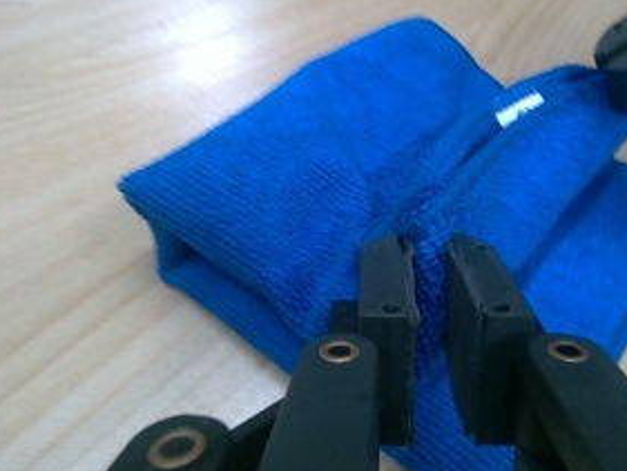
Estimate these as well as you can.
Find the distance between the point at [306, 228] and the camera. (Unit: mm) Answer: 133 mm
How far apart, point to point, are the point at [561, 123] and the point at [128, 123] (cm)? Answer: 16.0 cm
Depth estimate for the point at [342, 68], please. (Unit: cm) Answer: 17.9 cm
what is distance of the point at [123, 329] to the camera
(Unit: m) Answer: 0.149 m
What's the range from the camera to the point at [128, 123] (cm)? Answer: 19.9 cm
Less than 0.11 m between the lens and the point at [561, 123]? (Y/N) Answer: N
